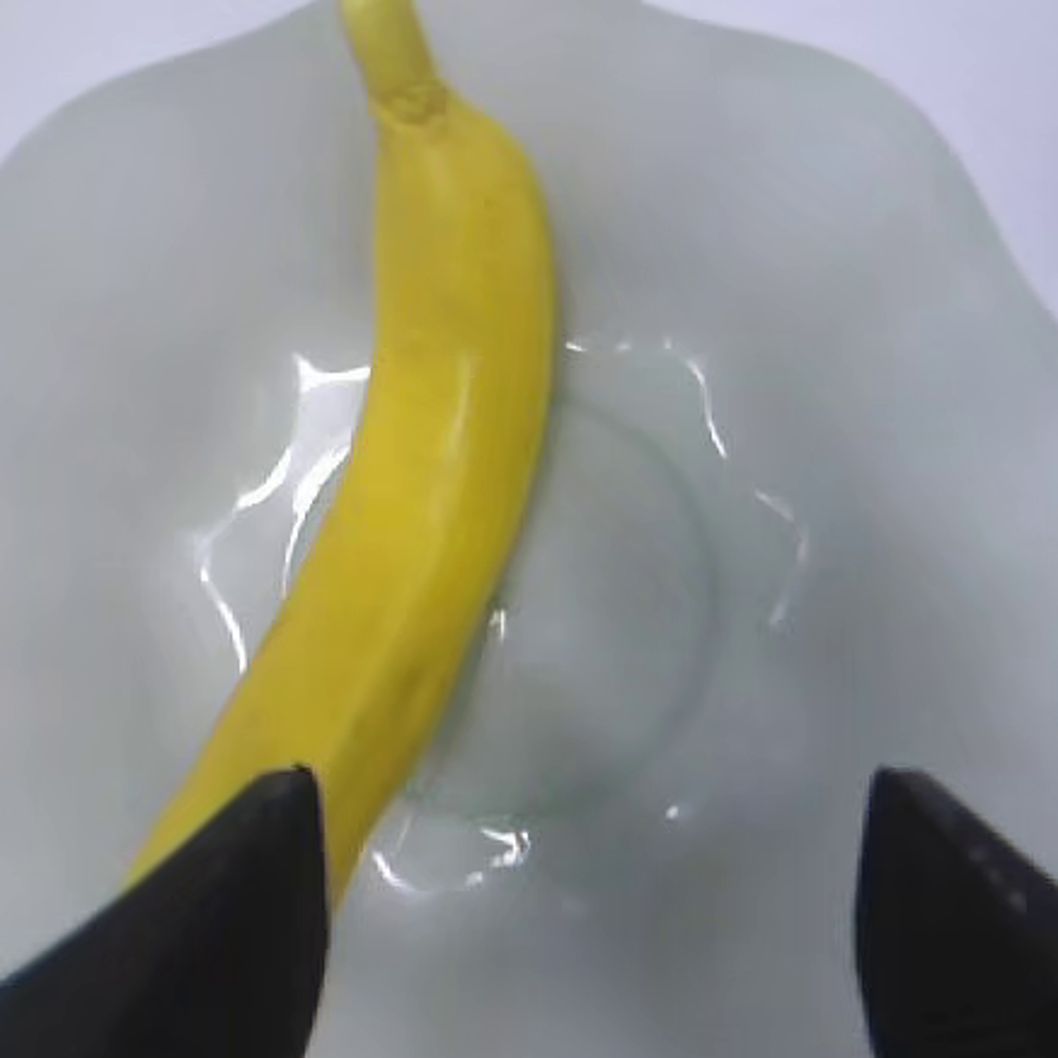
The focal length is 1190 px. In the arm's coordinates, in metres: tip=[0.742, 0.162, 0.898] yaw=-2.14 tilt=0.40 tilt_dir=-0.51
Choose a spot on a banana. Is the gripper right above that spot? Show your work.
Banana: pixel (345, 691)
Where the gripper would land: (592, 728)
Error right in the image ≈ -0.041 m
Error up in the image ≈ 0.010 m
Image right, in the arm's axes = (cos(yaw), sin(yaw)) = (cos(-2.14), sin(-2.14)) = (-0.539, -0.842)
Image up, in the arm's axes = (-sin(yaw), cos(yaw)) = (0.842, -0.539)
Move = error right · image right + error up · image up = -0.041 · (-0.539, -0.842) + 0.010 · (0.842, -0.539) = (0.031, 0.029) m
Goal = tip + move = (0.742, 0.162) + (0.031, 0.029) = (0.773, 0.191) m
Length of the move = √(0.031² + 0.029²) = 0.042 m
Lined up (within 0.02 m)? 0.042 ≥ 0.02, so no
